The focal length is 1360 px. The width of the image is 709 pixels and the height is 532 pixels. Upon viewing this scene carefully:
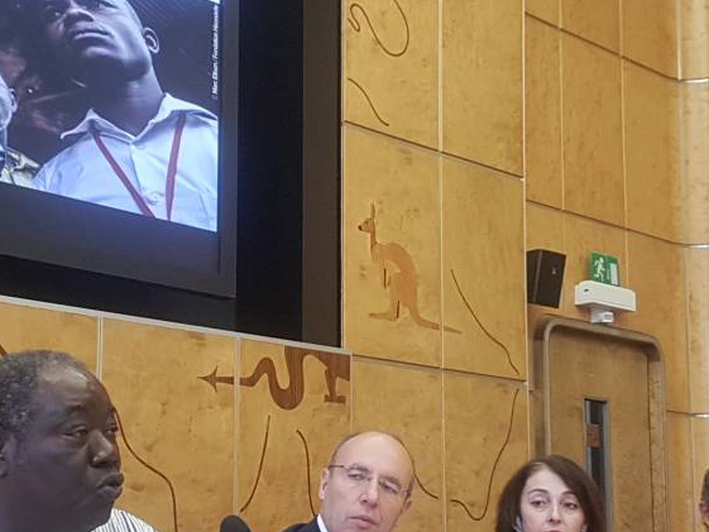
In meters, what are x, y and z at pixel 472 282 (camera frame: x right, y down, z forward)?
(0.43, 0.06, 5.09)

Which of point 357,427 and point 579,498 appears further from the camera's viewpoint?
point 357,427

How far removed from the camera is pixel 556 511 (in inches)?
140

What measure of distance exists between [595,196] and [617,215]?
0.18 metres

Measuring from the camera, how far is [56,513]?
2004mm

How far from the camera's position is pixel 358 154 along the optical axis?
4702 millimetres

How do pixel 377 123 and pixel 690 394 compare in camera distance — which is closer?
pixel 377 123

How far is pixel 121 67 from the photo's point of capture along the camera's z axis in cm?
396

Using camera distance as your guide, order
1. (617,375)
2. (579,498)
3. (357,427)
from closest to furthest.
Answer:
(579,498)
(357,427)
(617,375)

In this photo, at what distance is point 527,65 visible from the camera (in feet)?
20.2

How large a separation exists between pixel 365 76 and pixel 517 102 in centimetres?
89

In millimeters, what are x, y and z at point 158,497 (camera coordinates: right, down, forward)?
(-553, 653, 3780)

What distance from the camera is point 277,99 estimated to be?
4.60 metres

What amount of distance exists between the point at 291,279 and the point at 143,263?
666 millimetres

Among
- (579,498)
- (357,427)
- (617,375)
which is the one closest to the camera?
(579,498)

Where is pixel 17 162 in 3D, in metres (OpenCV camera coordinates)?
(-0.91, -0.28, 3.61)

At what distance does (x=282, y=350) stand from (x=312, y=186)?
2.02 ft

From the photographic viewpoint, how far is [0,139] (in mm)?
3577

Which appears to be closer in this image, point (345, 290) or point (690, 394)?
point (345, 290)

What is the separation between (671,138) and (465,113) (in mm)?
2113

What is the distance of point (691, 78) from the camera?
7032mm

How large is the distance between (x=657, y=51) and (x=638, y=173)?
695 millimetres

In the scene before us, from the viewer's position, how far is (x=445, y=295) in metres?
4.96
